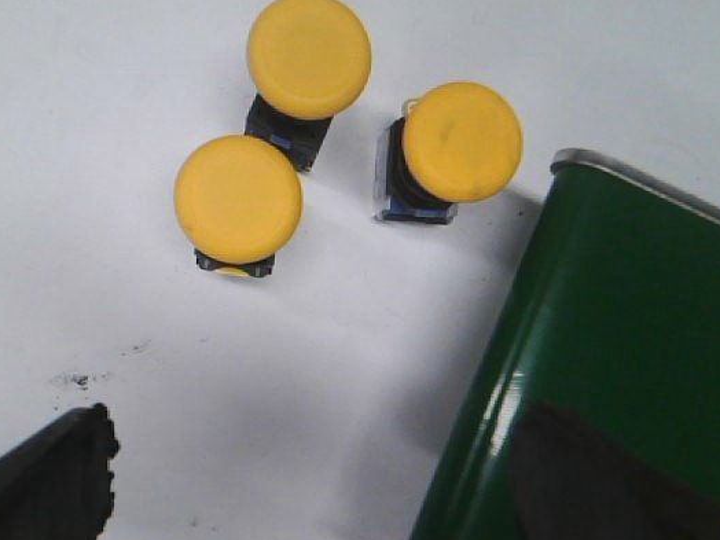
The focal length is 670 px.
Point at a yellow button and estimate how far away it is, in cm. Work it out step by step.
Pixel: (308, 41)
Edge pixels: (249, 58), (370, 58)
Span in pixels = 370 - 249 = 121 px
Real span ~ 3.7 cm
Distance from the camera = focal length * real span / span in pixels = 670 * 3.7 / 121 = 20.5 cm
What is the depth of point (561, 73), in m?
0.29
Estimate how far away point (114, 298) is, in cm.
27.0
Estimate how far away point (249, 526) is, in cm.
27.2
